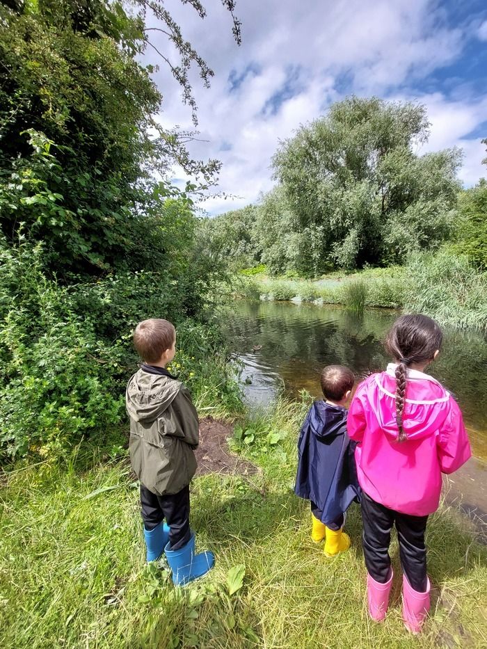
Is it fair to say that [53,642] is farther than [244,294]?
No

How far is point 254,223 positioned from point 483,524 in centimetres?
2834

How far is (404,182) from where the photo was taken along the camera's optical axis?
66.8 feet

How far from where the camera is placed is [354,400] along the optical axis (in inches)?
60.4

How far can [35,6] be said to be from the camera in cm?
298

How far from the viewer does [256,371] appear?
747 cm

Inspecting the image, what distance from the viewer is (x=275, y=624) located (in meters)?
1.47

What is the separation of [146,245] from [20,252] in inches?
74.9

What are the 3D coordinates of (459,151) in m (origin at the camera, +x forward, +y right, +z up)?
(20.16, 15.54, 12.41)

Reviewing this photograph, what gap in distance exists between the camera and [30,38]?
9.53 ft

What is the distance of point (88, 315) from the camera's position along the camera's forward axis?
2.79 meters

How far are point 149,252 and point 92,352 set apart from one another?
7.09ft

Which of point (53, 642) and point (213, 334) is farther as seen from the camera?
point (213, 334)

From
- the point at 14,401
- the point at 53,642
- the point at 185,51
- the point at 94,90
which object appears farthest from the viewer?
the point at 185,51

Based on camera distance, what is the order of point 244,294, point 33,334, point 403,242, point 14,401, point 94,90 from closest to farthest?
point 14,401, point 33,334, point 94,90, point 244,294, point 403,242

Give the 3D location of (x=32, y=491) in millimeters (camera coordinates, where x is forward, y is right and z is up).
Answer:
(1997, -1505, -1190)

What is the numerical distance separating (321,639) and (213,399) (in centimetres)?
255

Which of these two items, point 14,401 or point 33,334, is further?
point 33,334

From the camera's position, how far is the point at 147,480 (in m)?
1.57

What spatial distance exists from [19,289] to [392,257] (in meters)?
23.3

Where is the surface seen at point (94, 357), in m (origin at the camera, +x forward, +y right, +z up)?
(2.44, -1.29, -0.29)

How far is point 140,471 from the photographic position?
1.64 metres

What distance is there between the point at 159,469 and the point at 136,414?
33 centimetres
